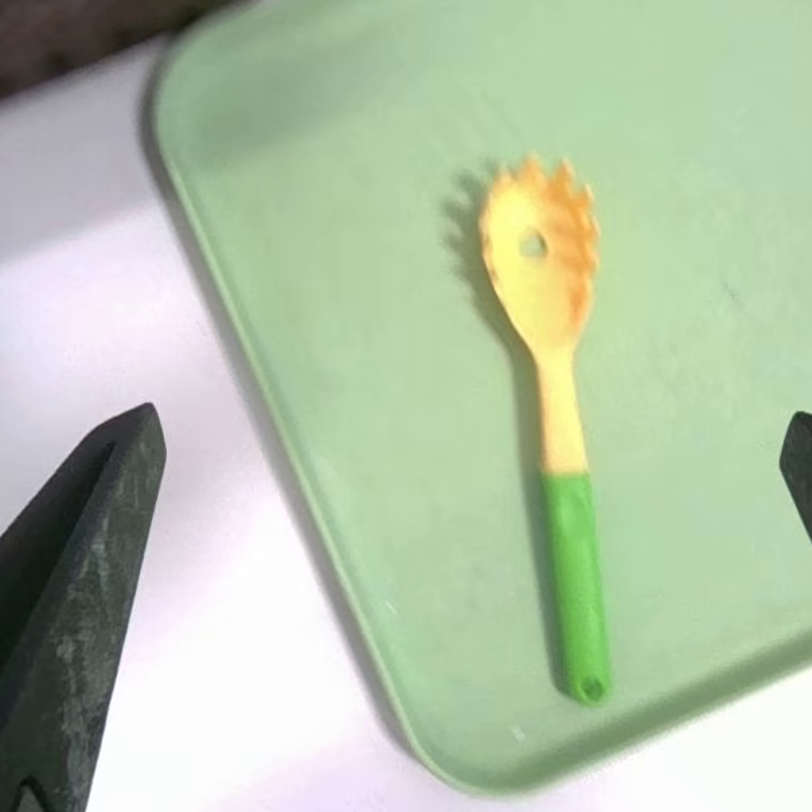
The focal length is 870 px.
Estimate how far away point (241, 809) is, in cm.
28.4
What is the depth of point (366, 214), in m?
0.29
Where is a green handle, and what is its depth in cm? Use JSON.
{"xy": [565, 485], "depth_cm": 27.6}
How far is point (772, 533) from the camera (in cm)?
29.4
